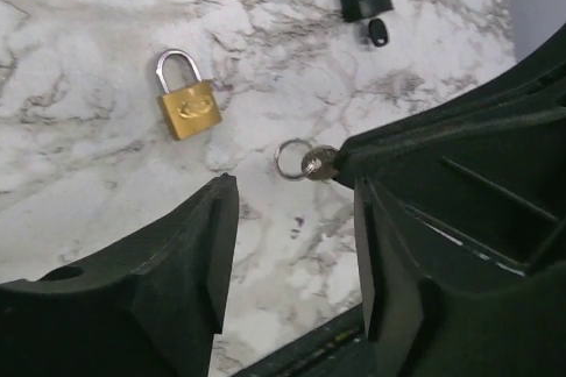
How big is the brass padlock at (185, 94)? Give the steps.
Real size ~ 5.9 cm
Opposite edges: (168, 50), (199, 131)
Size in pixels = sqrt((199 - 168)**2 + (131 - 50)**2) = 87 px
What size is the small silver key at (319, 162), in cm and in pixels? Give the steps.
Real size ~ 1.3 cm
Opposite edges: (319, 146), (319, 180)
Size in pixels = 180 - 146 = 34 px
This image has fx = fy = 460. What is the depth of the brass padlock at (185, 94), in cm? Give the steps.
Depth = focal length * real size / size in pixels = 460 * 5.9 / 87 = 31.2 cm
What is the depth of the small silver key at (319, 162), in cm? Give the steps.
Depth = focal length * real size / size in pixels = 460 * 1.3 / 34 = 17.6 cm
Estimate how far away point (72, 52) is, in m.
0.263
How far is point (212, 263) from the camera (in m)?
0.117
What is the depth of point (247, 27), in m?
0.357
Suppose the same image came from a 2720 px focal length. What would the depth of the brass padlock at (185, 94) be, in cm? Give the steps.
Depth = focal length * real size / size in pixels = 2720 * 5.9 / 87 = 184.5 cm
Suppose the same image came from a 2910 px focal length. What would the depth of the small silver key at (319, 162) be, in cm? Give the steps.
Depth = focal length * real size / size in pixels = 2910 * 1.3 / 34 = 111.3 cm
